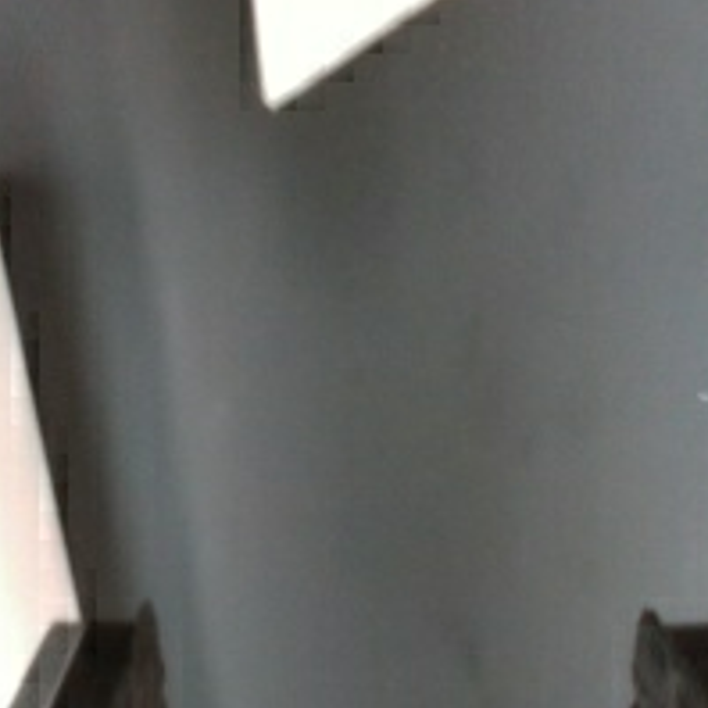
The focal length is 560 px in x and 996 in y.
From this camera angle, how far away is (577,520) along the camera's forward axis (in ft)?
0.45

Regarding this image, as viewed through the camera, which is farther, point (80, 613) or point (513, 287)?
point (80, 613)

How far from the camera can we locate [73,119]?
0.402 feet

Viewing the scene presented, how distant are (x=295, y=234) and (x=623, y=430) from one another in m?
0.08

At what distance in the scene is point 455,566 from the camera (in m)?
0.14

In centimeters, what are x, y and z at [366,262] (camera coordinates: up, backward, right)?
(1.1, -12.6, 0.3)

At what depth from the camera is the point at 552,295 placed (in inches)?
4.94

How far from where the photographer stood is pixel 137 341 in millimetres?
132

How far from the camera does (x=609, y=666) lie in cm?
14.5

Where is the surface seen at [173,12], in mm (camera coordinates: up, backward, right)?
(39, -117, -37)

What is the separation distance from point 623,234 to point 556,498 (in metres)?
0.04

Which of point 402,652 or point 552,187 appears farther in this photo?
point 402,652

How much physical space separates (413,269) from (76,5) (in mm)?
77

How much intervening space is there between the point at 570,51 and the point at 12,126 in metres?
0.12

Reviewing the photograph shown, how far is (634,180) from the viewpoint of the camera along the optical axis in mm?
120

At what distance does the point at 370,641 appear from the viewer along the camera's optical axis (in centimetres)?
14.6

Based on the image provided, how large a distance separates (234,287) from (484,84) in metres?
0.06

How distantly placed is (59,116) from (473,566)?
11.1 cm

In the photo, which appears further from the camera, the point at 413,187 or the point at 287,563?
the point at 287,563

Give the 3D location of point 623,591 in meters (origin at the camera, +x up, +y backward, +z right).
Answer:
(-0.033, -0.140, 0.067)

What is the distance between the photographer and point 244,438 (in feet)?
0.45
